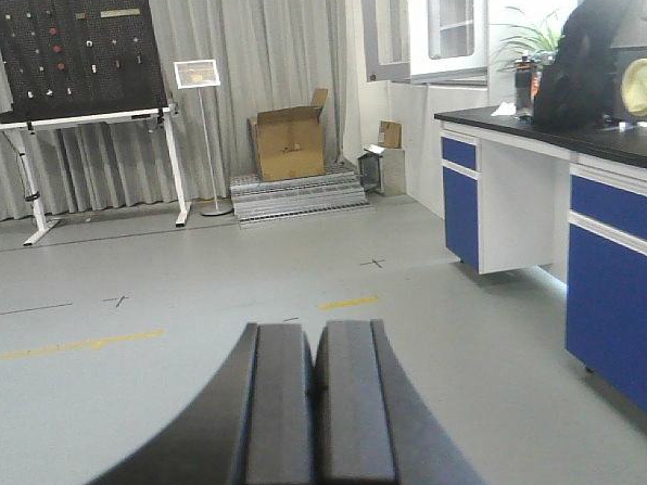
depth of the spot at x=284, y=71:
445 cm
larger camera distance the spot at x=461, y=203 or the spot at x=278, y=268:
the spot at x=278, y=268
estimated depth of the spot at x=432, y=316:
223 cm
nearer item, the spot at x=313, y=222 vs the spot at x=296, y=92:
the spot at x=313, y=222
the spot at x=182, y=9 depth from viewpoint:
409 cm
